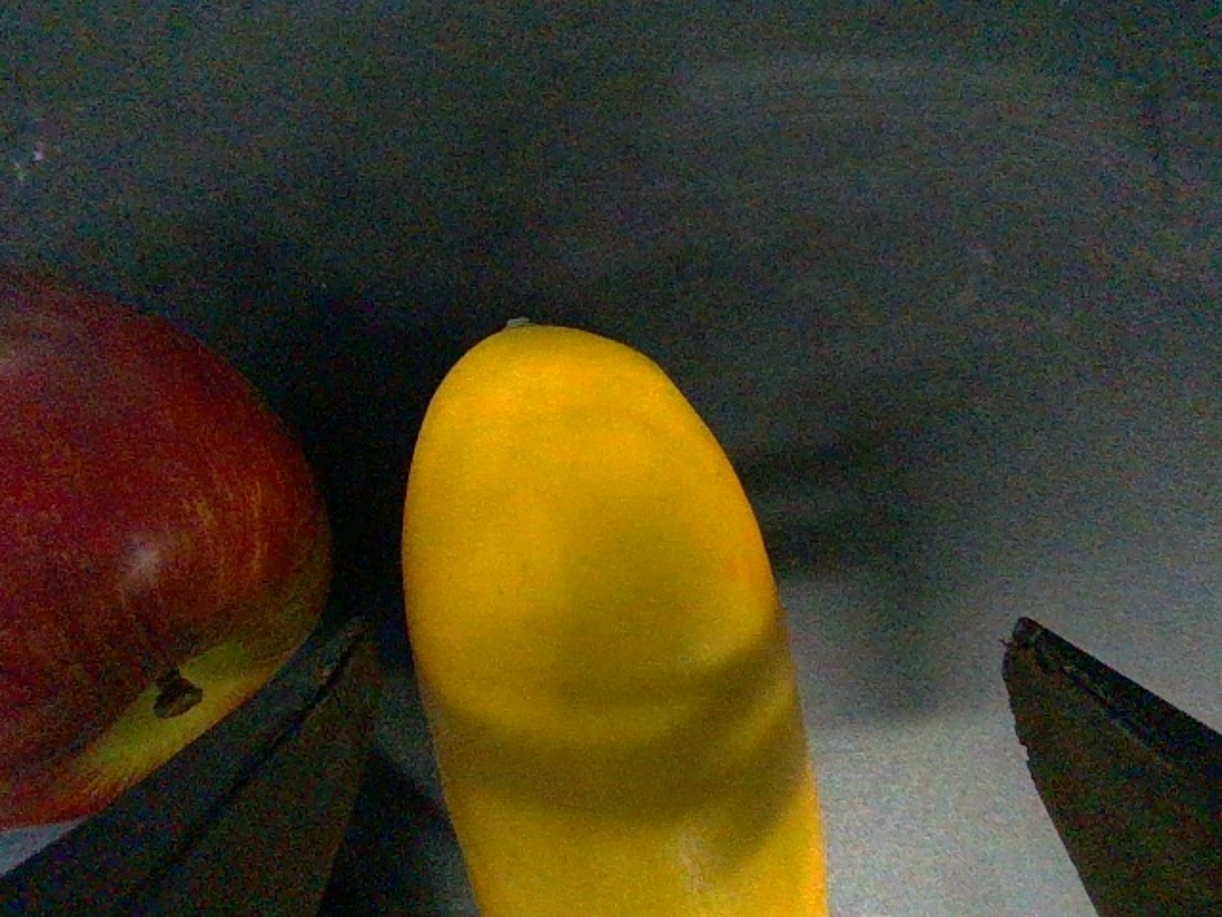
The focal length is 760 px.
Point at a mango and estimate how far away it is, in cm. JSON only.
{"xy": [575, 554], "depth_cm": 9.5}
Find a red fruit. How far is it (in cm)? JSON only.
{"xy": [134, 554], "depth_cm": 9.3}
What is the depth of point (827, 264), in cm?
14.8
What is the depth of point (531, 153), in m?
0.150
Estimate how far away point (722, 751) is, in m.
0.093
